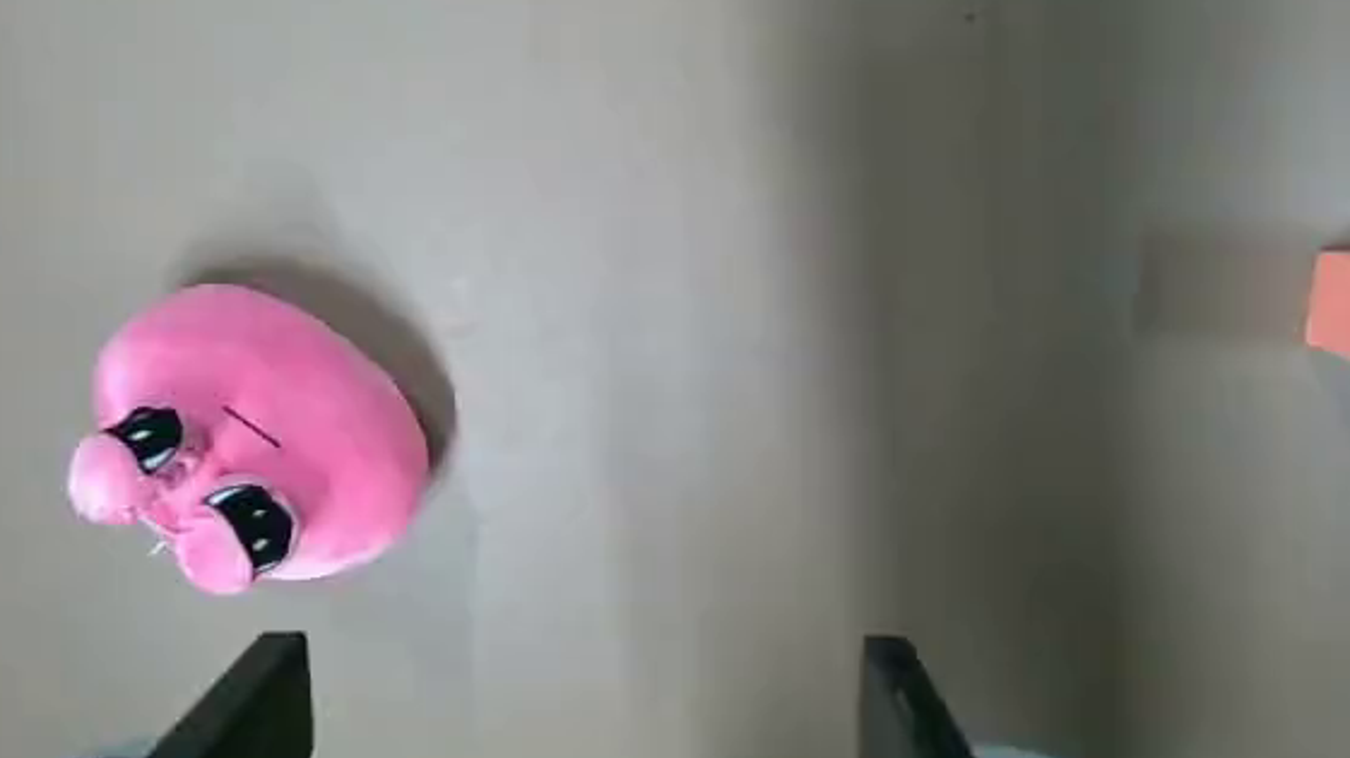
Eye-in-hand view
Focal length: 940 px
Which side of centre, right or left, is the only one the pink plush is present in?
left
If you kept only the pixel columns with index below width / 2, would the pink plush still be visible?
yes
